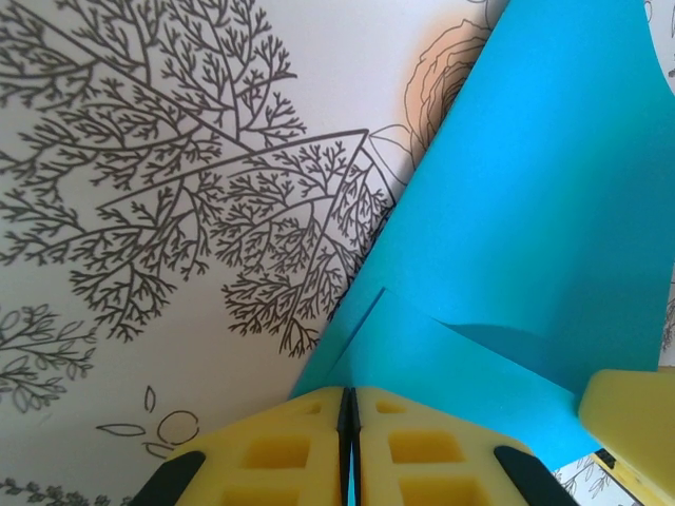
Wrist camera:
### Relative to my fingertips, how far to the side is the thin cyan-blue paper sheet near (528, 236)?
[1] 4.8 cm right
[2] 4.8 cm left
1

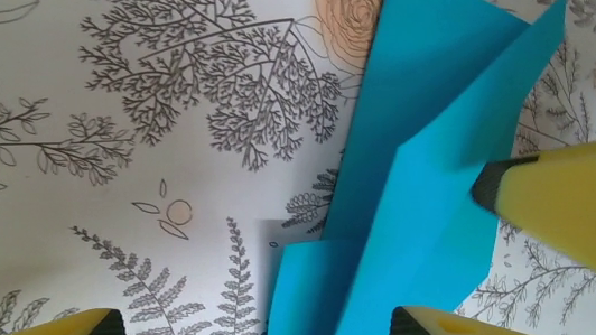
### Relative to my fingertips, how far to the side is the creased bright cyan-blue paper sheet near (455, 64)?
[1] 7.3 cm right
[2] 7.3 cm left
1

